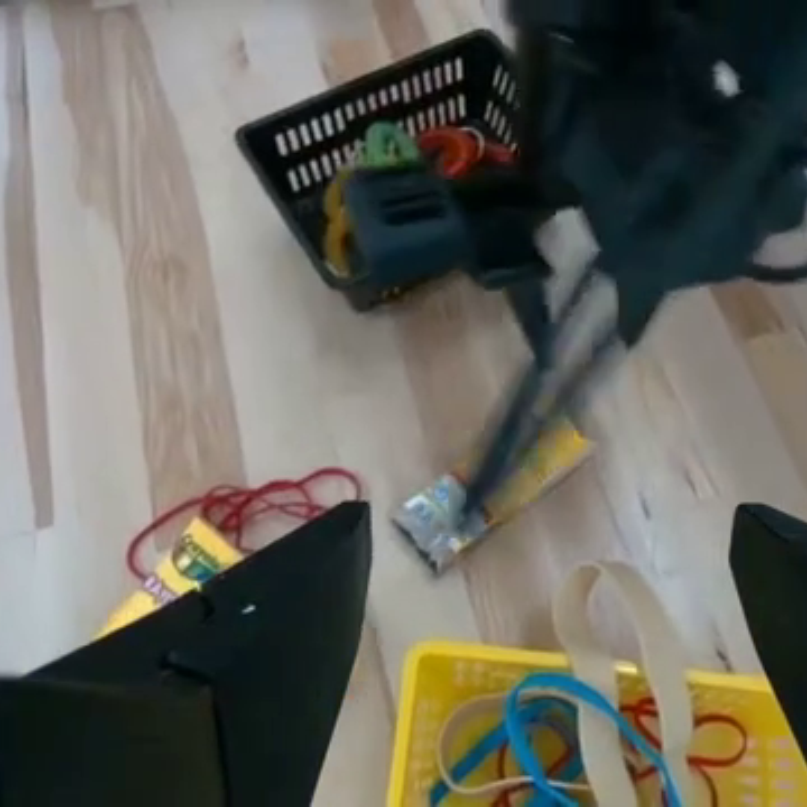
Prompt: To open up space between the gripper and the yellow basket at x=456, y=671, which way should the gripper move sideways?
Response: right

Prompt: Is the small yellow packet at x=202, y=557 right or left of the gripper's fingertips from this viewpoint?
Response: left

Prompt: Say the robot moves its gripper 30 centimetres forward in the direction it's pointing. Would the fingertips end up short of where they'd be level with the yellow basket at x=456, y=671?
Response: No

